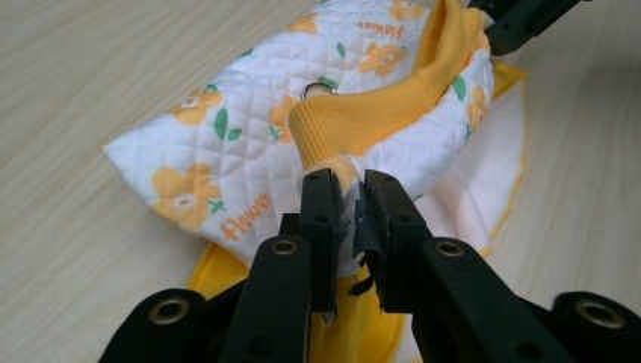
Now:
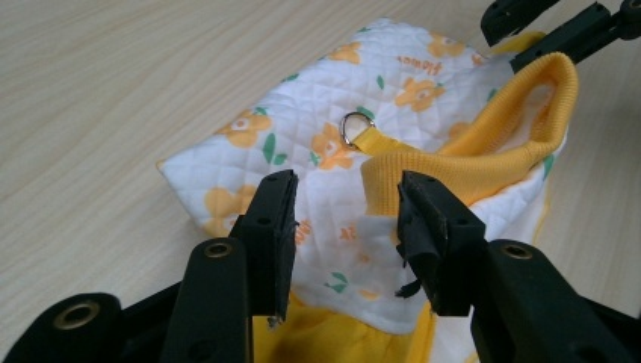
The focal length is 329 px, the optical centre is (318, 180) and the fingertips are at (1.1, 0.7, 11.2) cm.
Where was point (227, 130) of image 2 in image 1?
[176, 109]
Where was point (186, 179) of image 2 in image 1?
[132, 160]
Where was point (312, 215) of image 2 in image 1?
[272, 189]
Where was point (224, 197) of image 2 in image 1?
[173, 176]
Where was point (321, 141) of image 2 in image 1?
[280, 114]
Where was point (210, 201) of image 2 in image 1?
[158, 182]
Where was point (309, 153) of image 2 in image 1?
[267, 127]
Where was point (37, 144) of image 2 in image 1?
out of view
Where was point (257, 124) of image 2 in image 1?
[207, 100]
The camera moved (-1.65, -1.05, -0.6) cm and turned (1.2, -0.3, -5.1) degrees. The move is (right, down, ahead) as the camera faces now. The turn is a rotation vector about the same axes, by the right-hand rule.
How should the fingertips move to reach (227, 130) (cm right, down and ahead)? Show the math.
Same point in image 1: (176, 109)
Lens distortion: small
Corrected for the turn = (176, 109) rotated by (-1.2, 0.3, 5.1) degrees = (185, 104)
Disparity in x = 185 - 227 = -42 px
Pixels from centre = 185 - 318 = -133 px
Depth = (focal length * move right - pixels from centre * move ahead) / disparity = (329 * (-1.65) - (-133) * (-0.6)) / (-42) = (-542.85 - 79.8) / (-42) = -622.65 / (-42) = 14.8 cm
Right of the camera = (x - centre x) * depth / focal length = (227 - 318) * 14.8 / 329 = -4.1 cm
Down from the camera = (y - centre y) * depth / focal length = (130 - 180) * 14.8 / 329 = -2.2 cm
From the fingertips = (right, down, depth) - fingertips = (-4.1, -2.2, 14.8) - (1.1, 0.7, 11.2) = (-5.2, -2.9, 3.6) cm
Between the fingers? no
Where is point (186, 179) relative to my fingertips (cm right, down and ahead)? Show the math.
Same point in image 1: (132, 160)
Lens distortion: small
Corrected for the turn = (132, 160) rotated by (-1.2, 0.3, 5.1) degrees = (137, 151)
Disparity in x = 137 - 186 = -49 px
Pixels from centre = 137 - 318 = -181 px
Depth = (focal length * move right - pixels from centre * move ahead) / disparity = (329 * (-1.65) - (-181) * (-0.6)) / (-49) = (-542.85 - 108.6) / (-49) = -651.45 / (-49) = 13.3 cm
Right of the camera = (x - centre x) * depth / focal length = (186 - 318) * 13.3 / 329 = -5.3 cm
Down from the camera = (y - centre y) * depth / focal length = (179 - 180) * 13.3 / 329 = 0.0 cm
From the fingertips = (right, down, depth) - fingertips = (-5.3, 0.0, 13.3) - (1.1, 0.7, 11.2) = (-6.4, -0.7, 2.1) cm
Between the fingers? no
